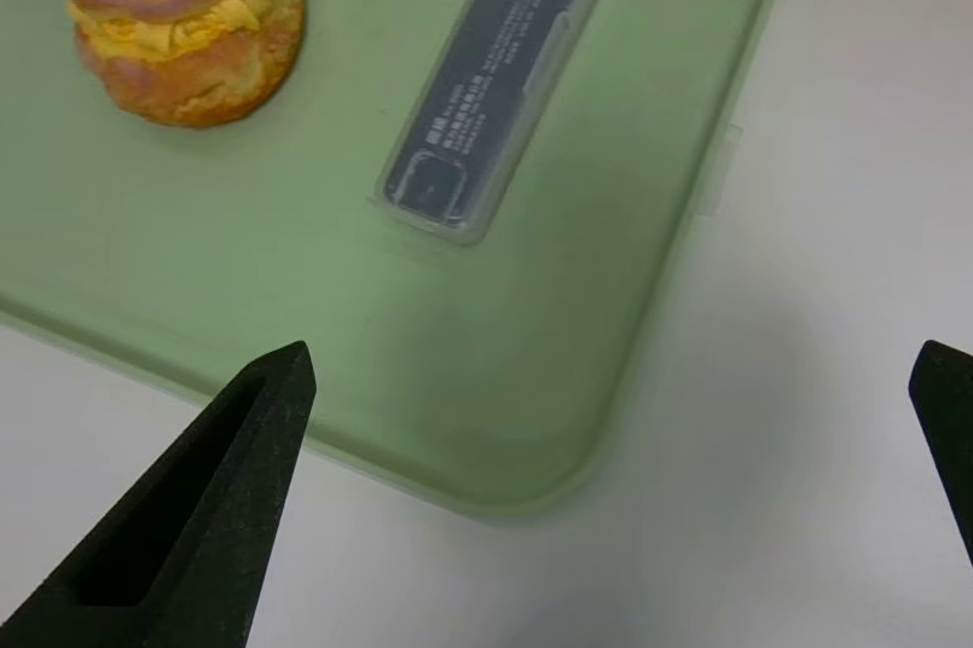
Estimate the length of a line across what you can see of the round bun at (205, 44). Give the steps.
True span: about 6.9 cm
Edge pixels: (76, 44), (299, 44)
Span in the image = 299 - 76 = 223 px
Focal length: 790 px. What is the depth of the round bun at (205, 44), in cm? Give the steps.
Depth = focal length * true span / span in the image = 790 * 6.9 / 223 = 24.4 cm
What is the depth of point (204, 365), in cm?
26.2
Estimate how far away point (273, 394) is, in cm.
10.3
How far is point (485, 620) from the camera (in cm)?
23.3
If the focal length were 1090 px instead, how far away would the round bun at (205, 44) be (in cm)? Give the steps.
Depth = focal length * true span / span in the image = 1090 * 6.9 / 223 = 33.7 cm
